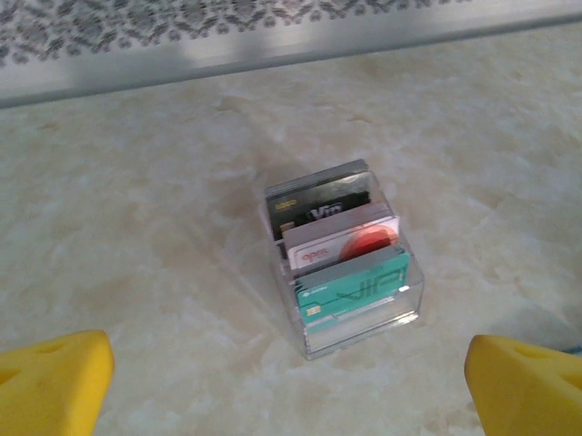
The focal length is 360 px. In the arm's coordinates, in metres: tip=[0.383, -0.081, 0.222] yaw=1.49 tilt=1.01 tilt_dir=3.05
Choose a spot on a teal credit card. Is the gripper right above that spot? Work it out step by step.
Teal credit card: at (350, 285)
Spot straight below the gripper: (280, 411)
Error right in the image ≈ 0.052 m
Error up in the image ≈ 0.082 m
Image right, in the arm's axes = (cos(yaw), sin(yaw)) = (cos(1.49), sin(1.49)) = (0.081, 0.997)
Image up, in the arm's axes = (-sin(yaw), cos(yaw)) = (-0.997, 0.081)
Move = error right × image right + error up × image up = 0.052 × (0.081, 0.997) + 0.082 × (-0.997, 0.081) = (-0.078, 0.058) m
Goal = tip + move = (0.383, -0.081) + (-0.078, 0.058) = (0.305, -0.023) m
Length of the move = √((-0.078)² + 0.058²) = 0.097 m
Lined up (within 0.02 m)? 0.097 ≥ 0.02, so no
